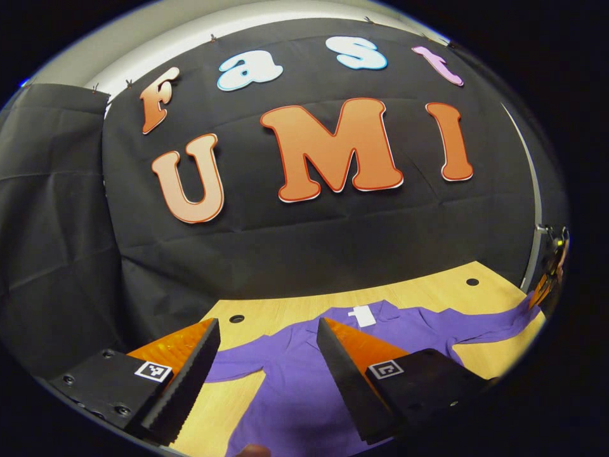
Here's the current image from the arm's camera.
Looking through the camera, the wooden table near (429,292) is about 566 millimetres away.
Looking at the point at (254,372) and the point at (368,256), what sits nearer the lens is the point at (254,372).
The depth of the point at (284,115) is 518 millimetres.
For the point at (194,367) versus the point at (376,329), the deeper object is the point at (376,329).
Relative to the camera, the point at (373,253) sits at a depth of 676 millimetres.
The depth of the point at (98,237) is 540 millimetres.
